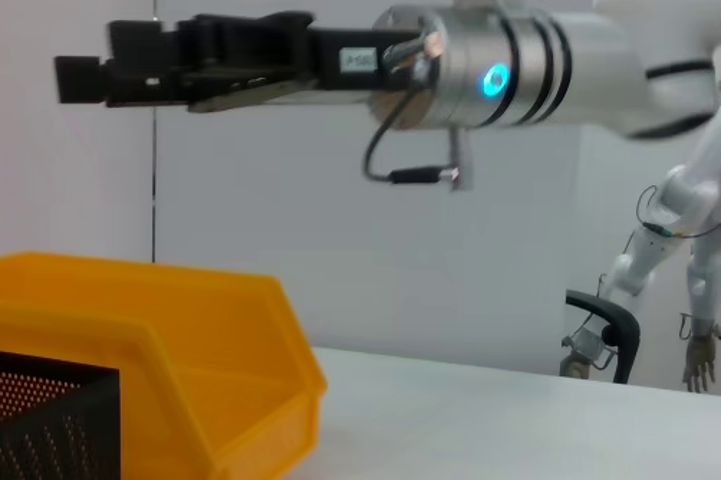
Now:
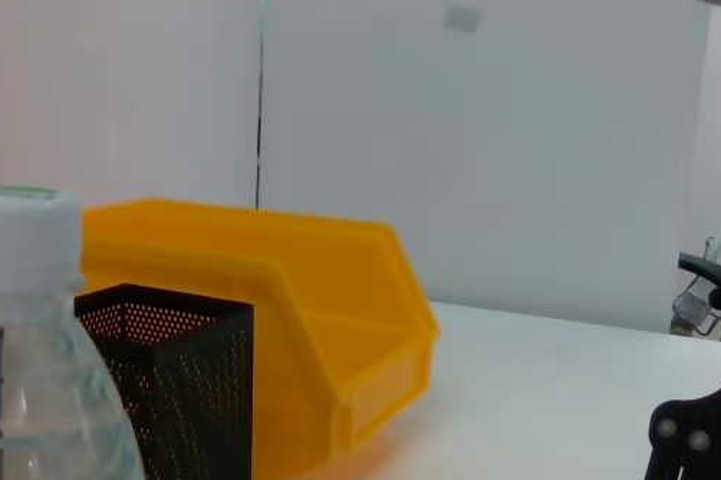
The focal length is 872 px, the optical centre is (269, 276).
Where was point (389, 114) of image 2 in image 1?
[283, 162]
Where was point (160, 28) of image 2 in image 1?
[43, 75]
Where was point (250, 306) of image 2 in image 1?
[116, 372]
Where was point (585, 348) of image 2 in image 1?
[477, 394]
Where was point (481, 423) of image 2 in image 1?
[372, 477]
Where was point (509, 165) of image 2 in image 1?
[400, 213]
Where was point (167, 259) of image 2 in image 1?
[33, 321]
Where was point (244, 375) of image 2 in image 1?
[110, 446]
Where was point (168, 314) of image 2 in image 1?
[30, 381]
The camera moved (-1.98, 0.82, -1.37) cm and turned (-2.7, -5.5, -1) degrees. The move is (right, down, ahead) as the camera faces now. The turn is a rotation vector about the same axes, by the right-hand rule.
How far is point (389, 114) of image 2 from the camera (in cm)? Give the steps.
Same point in image 1: (283, 162)
Lens distortion: small
Without the rotation = (283, 162) rotated by (2.7, 5.5, 1) degrees = (370, 120)
Shift in x = 370 - 389 = -19 px
Pixels from centre = 370 - 269 = 101 px
Depth = (focal length * move right - pixels from centre * move ahead) / shift = (872 * (-1.98) - 101 * (-1.37)) / (-19) = (-1726.56 - (-138.37)) / (-19) = -1588.19 / (-19) = 83.6 cm
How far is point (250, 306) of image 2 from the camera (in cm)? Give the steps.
Same point in image 1: (116, 372)
Lens distortion: small
Without the rotation = (116, 372) rotated by (2.7, 5.5, 1) degrees = (200, 328)
Shift in x = 200 - 250 = -50 px
Pixels from centre = 200 - 269 = -69 px
Depth = (focal length * move right - pixels from centre * move ahead) / shift = (872 * (-1.98) - (-69) * (-1.37)) / (-50) = (-1726.56 - 94.53) / (-50) = -1821.09 / (-50) = 36.4 cm
